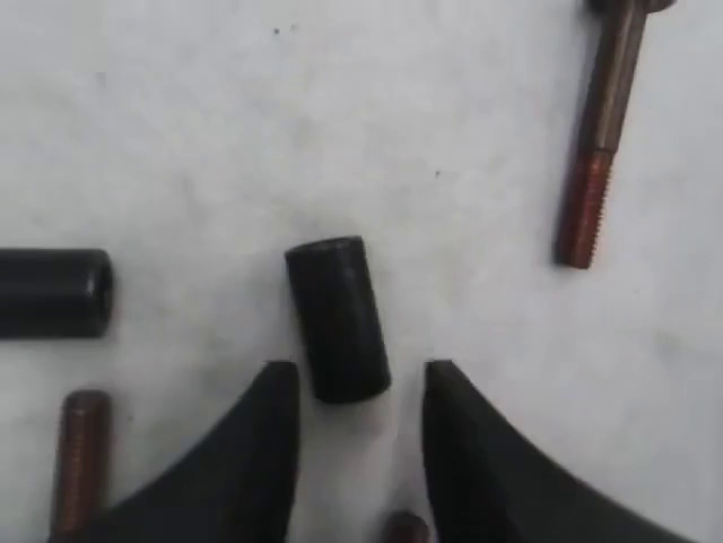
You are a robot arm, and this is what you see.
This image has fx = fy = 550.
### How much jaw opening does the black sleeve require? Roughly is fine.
2 cm

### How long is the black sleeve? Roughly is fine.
4 cm

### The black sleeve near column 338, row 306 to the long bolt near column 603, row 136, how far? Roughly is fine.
8 cm

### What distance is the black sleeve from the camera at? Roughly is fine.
12 cm

